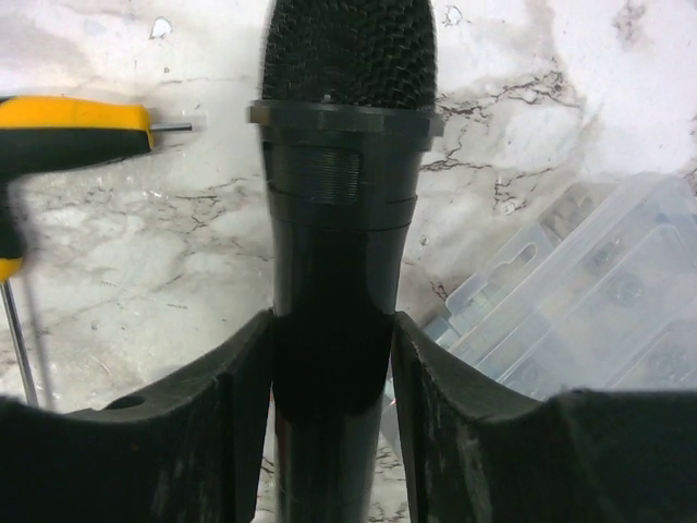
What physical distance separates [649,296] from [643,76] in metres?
0.100

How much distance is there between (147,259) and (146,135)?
4.3 cm

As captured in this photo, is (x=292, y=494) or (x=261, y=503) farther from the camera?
(x=261, y=503)

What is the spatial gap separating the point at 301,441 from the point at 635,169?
0.181 meters

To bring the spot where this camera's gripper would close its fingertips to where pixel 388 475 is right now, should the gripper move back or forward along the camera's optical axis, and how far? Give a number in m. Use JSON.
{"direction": "forward", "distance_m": 0.042}

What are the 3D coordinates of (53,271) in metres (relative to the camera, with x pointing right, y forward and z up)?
(-0.102, 0.144, -0.002)

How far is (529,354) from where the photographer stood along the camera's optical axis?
0.194 m

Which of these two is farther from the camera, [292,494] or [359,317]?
[292,494]

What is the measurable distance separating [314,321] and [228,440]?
41 mm

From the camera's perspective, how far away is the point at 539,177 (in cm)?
17.8

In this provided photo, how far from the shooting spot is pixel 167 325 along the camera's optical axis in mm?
156

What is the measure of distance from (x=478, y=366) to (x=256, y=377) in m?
0.111

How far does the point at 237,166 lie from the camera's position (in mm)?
151

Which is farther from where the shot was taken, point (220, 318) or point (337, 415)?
point (220, 318)

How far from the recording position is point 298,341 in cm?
12.6

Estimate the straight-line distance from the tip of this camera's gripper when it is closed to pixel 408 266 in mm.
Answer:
42

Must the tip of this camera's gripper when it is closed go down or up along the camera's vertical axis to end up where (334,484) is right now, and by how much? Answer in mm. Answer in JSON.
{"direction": "down", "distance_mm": 54}

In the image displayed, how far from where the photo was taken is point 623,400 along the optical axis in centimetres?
3.4

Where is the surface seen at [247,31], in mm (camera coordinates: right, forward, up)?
(-35, 143, 79)

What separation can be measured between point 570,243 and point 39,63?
0.686 feet

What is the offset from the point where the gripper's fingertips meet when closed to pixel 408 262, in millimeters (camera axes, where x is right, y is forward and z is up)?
(29, 23, 21)

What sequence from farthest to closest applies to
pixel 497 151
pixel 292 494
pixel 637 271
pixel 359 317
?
1. pixel 637 271
2. pixel 497 151
3. pixel 292 494
4. pixel 359 317

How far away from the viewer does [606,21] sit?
0.172 metres

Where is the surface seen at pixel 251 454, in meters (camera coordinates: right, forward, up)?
(-0.026, 0.111, -0.050)

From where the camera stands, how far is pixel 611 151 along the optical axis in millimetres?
184

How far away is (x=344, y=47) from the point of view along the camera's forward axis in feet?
0.329

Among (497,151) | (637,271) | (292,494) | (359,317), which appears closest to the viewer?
(359,317)
